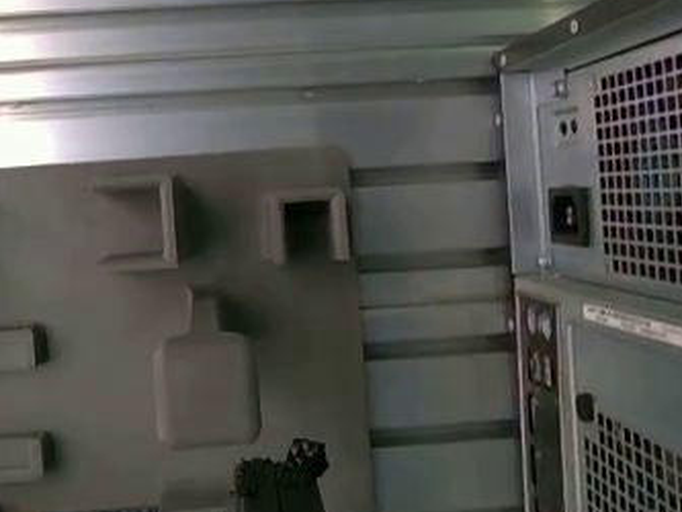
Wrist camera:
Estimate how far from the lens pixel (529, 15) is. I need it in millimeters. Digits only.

383

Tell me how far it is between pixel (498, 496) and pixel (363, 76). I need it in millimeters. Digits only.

202

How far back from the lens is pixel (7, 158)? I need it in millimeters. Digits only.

347

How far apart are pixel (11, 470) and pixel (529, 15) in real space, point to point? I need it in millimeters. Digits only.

309

